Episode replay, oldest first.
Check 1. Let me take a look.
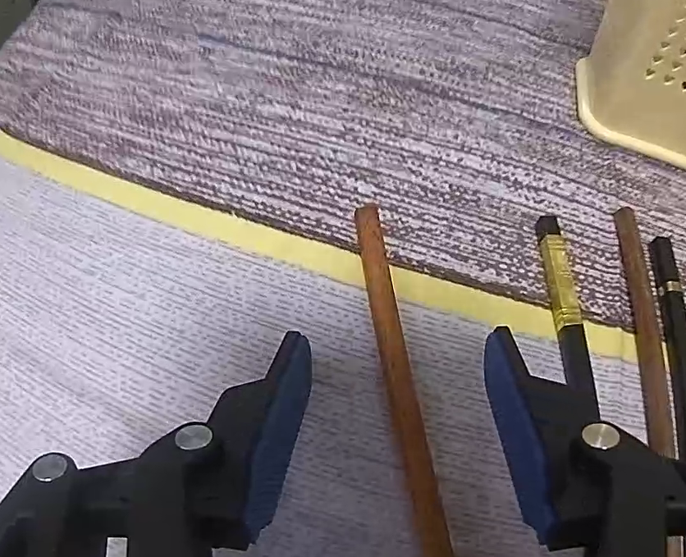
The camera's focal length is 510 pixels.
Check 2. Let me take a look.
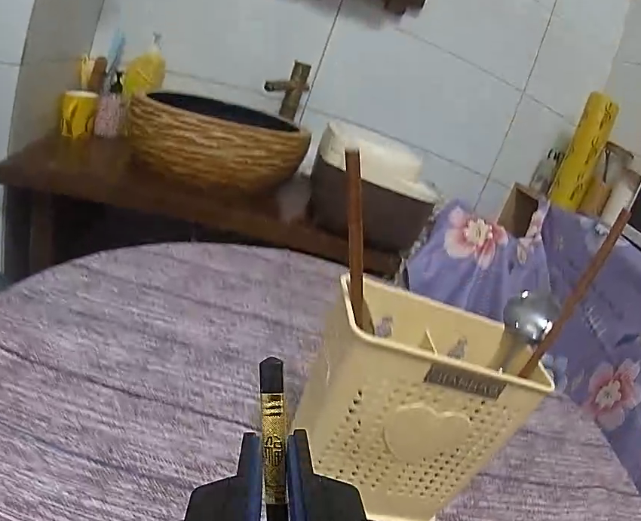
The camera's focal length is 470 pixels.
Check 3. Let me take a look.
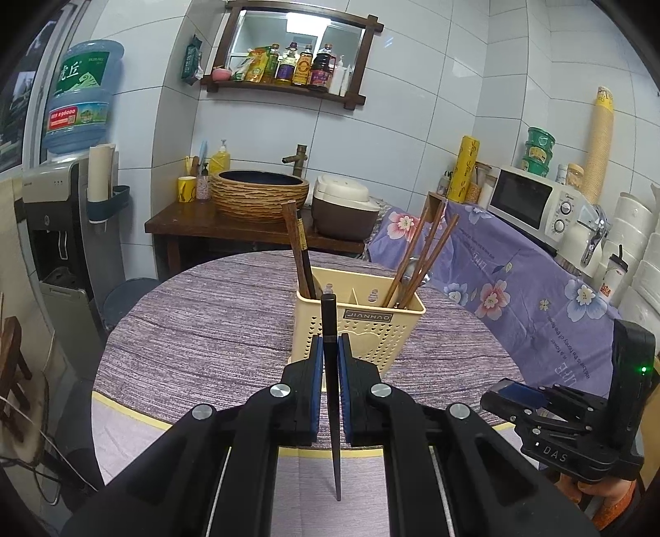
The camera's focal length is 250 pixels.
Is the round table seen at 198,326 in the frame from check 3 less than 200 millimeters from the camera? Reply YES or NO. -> NO
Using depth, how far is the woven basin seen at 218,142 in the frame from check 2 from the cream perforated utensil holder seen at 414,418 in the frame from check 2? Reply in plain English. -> It comes to 636 millimeters.
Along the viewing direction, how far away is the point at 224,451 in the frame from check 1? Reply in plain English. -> The depth is 82 millimeters.
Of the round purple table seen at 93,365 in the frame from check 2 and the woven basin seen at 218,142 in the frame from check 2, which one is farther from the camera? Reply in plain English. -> It would be the woven basin.
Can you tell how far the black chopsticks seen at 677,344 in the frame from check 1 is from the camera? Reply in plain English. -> 133 millimeters.
